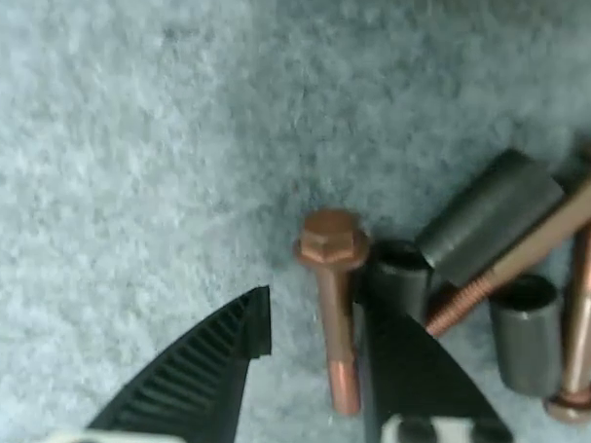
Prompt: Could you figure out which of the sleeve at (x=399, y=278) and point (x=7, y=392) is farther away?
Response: point (x=7, y=392)

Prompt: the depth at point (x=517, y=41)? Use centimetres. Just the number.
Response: 10.6

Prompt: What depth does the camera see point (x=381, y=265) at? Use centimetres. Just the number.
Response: 12.0

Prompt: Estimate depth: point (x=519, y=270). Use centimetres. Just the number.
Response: 12.0

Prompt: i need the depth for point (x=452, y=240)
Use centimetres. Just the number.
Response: 11.2

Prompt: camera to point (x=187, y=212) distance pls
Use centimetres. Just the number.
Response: 12.3

